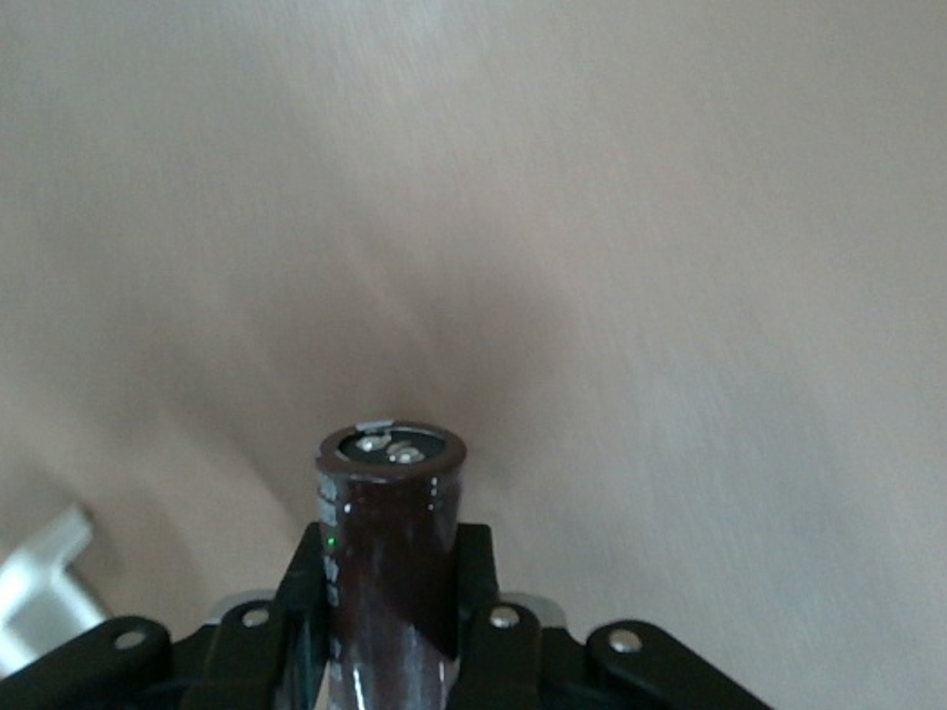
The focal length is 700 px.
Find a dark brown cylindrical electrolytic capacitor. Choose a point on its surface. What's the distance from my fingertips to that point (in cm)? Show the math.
Where the fingertips would meet: at (396, 589), depth ~ 16.4 cm
Dark brown cylindrical electrolytic capacitor: at (388, 581), depth ~ 12.9 cm
Forward = object depth - fingertip depth = 12.9 - 16.4 = -3.5 cm
Right of the fingertips ~ 0.1 cm
Down from the fingertips ~ -1.5 cm
Straight-line distance = sqrt(forward**2 + right**2 + down**2) = sqrt((-3.5)**2 + 0.1**2 + (-1.5)**2) = 3.8 cm
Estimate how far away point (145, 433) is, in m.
0.176
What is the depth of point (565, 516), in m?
0.175
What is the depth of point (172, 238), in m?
0.165
